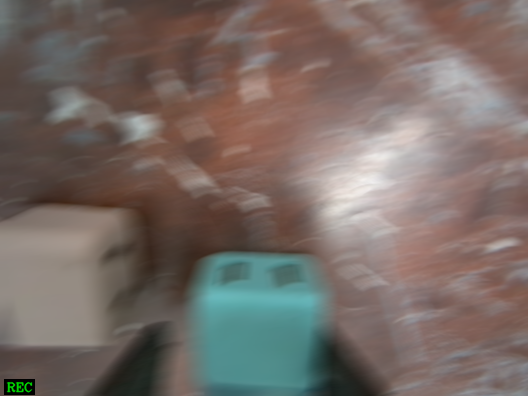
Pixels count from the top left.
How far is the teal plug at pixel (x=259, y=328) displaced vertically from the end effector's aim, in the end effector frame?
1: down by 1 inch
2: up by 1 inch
2
